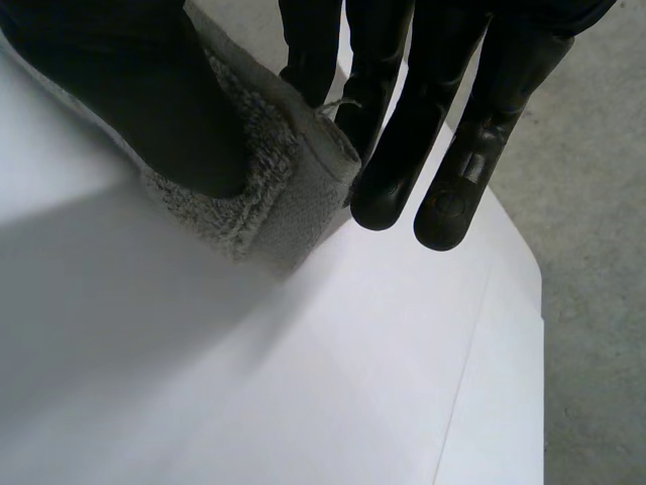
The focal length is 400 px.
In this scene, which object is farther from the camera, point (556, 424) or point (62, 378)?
point (556, 424)

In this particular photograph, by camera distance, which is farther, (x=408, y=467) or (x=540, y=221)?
(x=540, y=221)

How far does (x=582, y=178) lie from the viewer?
0.609 metres

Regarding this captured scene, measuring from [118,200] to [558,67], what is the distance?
626mm

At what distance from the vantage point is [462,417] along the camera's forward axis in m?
0.301

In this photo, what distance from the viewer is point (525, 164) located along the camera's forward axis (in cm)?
63.8

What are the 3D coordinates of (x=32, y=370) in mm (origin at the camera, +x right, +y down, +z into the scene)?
(-98, 45, 134)

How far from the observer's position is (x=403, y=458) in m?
0.238

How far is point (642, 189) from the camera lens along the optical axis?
1.903ft

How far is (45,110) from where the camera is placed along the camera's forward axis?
17.8cm

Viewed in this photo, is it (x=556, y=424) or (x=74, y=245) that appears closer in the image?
(x=74, y=245)

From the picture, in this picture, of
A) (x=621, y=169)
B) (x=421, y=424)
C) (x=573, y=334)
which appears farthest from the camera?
(x=573, y=334)

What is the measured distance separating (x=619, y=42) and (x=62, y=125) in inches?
25.92

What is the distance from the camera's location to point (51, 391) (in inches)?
5.32

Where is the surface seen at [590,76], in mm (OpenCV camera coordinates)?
(383, -229, 555)

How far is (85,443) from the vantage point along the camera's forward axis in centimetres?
13.5

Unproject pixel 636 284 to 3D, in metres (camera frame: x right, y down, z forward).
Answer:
(0.510, 0.073, 0.633)

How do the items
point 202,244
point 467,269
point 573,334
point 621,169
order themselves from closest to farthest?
point 202,244 < point 467,269 < point 621,169 < point 573,334

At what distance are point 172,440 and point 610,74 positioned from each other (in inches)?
26.63

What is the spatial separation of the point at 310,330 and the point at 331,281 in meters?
0.043

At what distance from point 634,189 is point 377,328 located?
546 mm

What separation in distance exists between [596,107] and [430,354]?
0.492m

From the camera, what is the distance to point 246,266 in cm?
21.8
